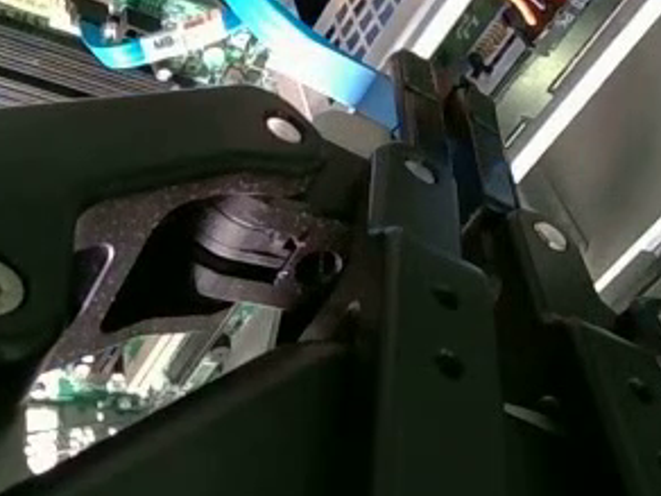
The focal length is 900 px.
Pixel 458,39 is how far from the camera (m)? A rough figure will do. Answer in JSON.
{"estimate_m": 0.20}
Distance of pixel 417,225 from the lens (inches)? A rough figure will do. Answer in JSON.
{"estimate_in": 4}
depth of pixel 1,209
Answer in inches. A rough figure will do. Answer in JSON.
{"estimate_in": 3}
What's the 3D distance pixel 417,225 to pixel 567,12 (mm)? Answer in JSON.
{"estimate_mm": 88}
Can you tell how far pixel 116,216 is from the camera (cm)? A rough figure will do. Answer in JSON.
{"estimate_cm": 9}
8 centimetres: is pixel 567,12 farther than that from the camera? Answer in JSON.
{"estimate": true}
